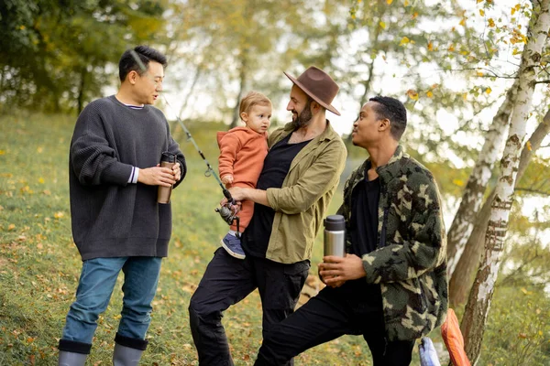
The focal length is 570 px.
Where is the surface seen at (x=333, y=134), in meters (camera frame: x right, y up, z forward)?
(0.39, 0.33, 3.88)

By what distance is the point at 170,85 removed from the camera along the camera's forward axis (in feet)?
75.0

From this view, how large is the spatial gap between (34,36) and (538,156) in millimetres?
10358

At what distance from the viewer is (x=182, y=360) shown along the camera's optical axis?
520 centimetres

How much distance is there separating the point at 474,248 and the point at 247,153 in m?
5.23

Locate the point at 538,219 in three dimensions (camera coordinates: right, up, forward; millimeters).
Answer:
(3560, -489, 7742)

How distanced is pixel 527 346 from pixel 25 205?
6620mm

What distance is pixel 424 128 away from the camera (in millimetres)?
12859

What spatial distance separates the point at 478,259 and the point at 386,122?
5322 millimetres

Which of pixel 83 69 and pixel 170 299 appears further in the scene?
pixel 83 69

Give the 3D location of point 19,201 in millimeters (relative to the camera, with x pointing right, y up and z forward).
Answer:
(-3633, -267, 8156)

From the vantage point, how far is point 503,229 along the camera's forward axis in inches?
192

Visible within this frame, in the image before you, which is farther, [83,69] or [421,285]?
[83,69]

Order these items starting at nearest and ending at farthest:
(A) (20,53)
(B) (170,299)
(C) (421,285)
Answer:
(C) (421,285), (B) (170,299), (A) (20,53)

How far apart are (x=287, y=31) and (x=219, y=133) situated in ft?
66.1

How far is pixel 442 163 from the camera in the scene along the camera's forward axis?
12344 millimetres

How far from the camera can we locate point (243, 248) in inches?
155

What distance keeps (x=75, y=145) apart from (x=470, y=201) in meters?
6.06

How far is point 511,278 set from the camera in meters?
7.68

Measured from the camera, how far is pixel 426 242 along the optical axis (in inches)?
129

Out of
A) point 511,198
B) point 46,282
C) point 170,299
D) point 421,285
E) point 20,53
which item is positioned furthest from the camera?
point 20,53

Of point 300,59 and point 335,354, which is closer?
point 335,354

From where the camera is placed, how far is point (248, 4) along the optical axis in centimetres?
2277
